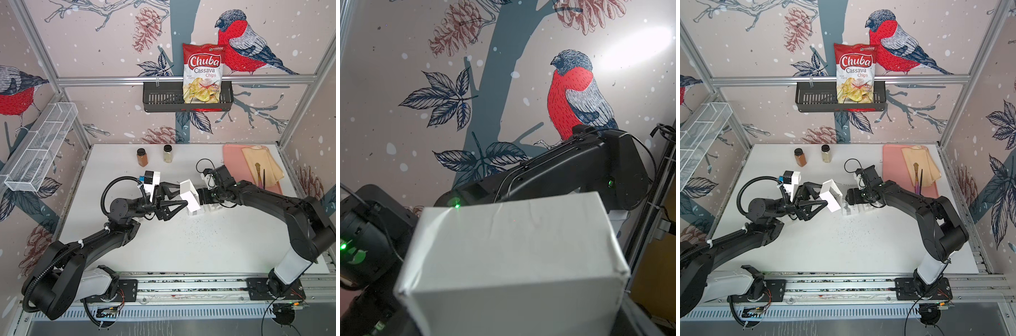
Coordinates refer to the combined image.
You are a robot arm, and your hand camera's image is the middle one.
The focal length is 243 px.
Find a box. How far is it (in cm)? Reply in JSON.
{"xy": [511, 282], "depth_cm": 7.3}
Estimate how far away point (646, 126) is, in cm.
73.0
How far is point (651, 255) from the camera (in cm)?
83.5
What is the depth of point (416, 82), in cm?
69.6
